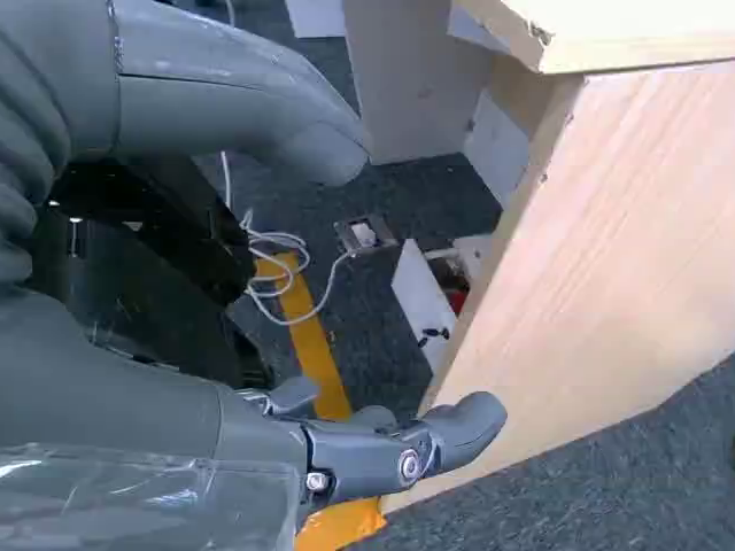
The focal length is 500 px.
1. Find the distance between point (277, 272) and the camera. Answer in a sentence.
The range from the camera to point (277, 272) is 1002 millimetres.
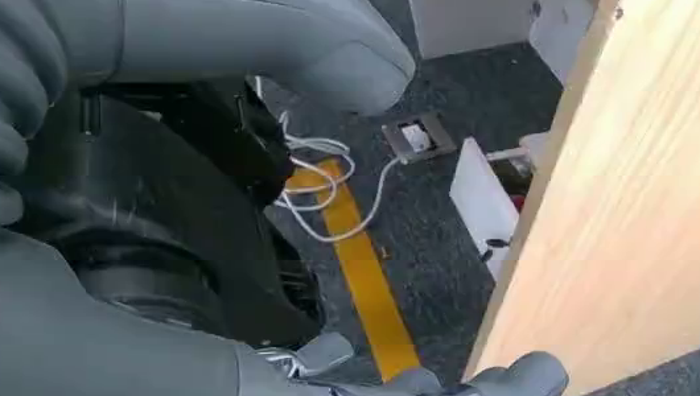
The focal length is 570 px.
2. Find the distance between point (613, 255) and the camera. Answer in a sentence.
The range from the camera to point (613, 255) is 437 millimetres.
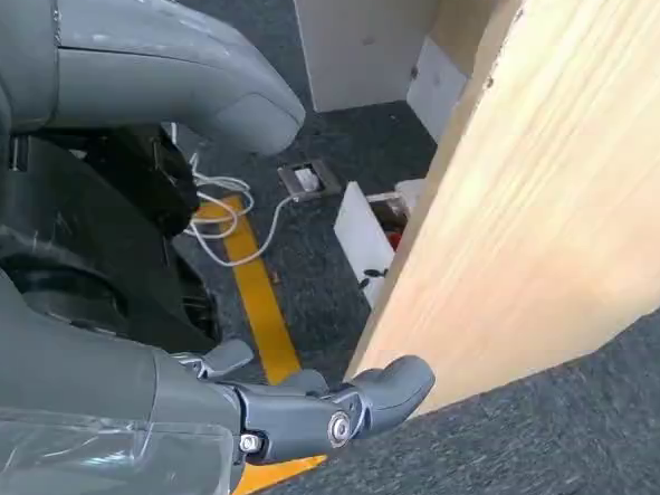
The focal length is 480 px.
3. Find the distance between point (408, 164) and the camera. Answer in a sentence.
The range from the camera to point (408, 164) is 1202 millimetres.
